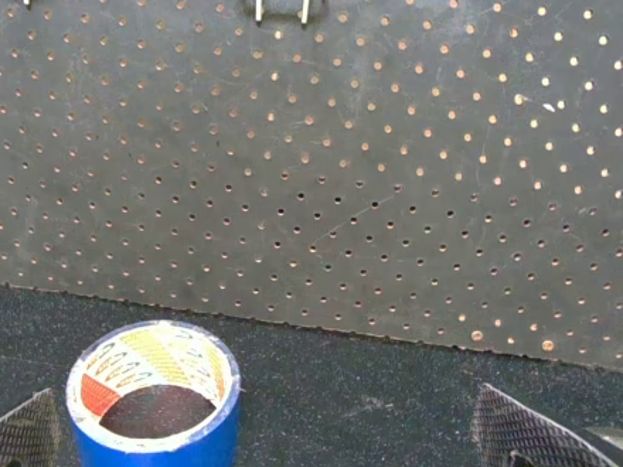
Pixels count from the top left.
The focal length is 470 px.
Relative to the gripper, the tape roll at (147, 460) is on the left.
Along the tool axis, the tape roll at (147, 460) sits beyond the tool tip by 3 inches.
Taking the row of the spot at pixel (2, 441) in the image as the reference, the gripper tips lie above it.
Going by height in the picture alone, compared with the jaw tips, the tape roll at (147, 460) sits lower.
